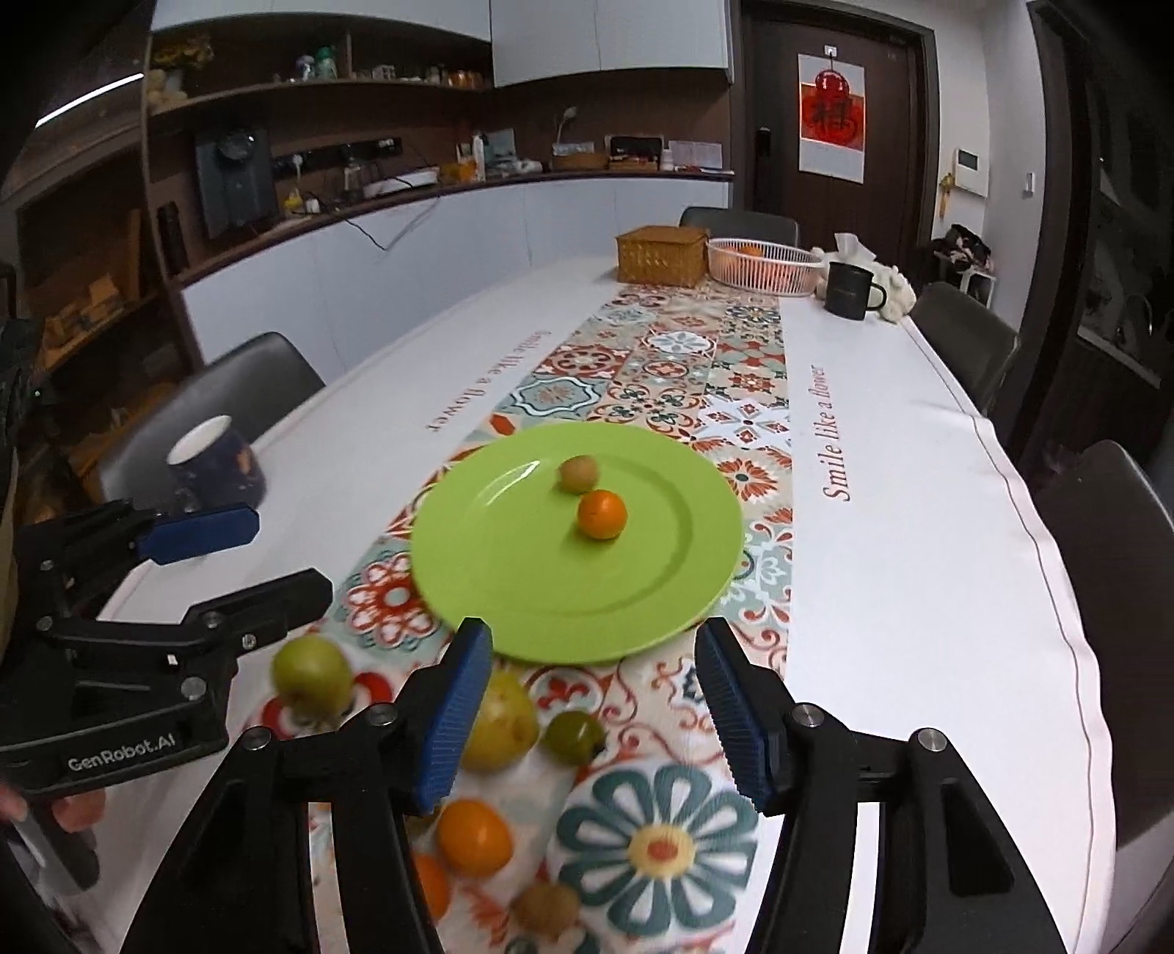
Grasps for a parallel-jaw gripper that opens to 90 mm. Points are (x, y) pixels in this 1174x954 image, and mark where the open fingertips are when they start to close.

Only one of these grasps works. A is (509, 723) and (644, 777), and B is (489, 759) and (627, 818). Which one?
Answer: A

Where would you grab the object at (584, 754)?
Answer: [[528, 755], [626, 733]]

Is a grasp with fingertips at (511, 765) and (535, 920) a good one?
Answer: No

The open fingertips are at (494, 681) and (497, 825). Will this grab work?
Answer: No

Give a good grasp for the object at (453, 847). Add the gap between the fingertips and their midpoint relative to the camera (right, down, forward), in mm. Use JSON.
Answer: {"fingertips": [[459, 894], [502, 788]], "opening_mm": 58, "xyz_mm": [-50, 150, 156]}

